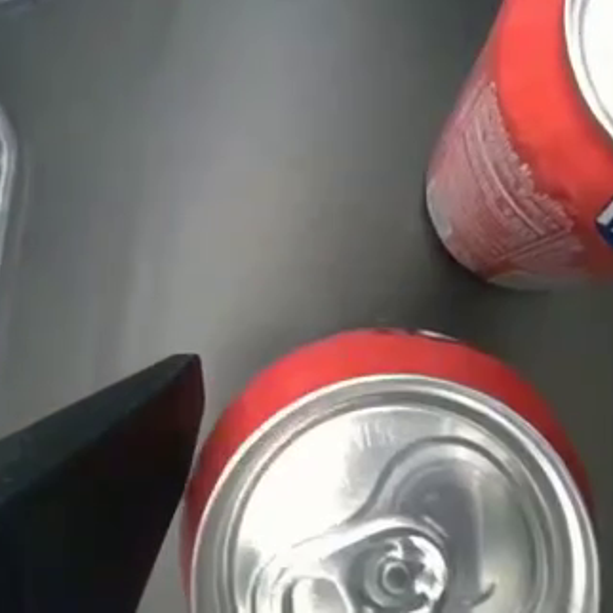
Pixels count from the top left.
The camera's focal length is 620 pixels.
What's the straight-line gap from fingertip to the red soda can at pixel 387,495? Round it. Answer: About 3cm straight-line.
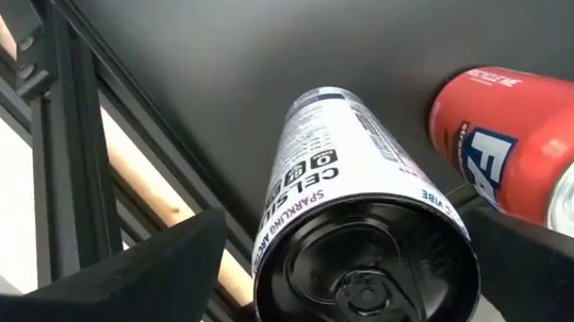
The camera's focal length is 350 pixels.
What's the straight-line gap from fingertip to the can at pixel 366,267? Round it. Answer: About 3cm straight-line.
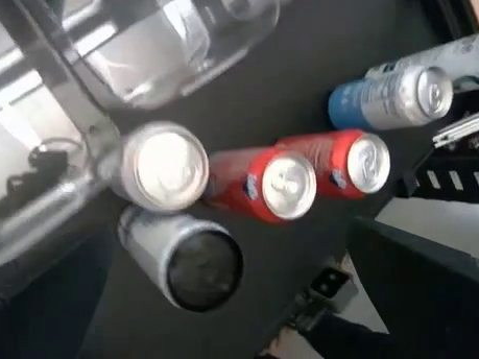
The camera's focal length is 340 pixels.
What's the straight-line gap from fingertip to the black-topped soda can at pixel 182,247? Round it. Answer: About 10cm straight-line.
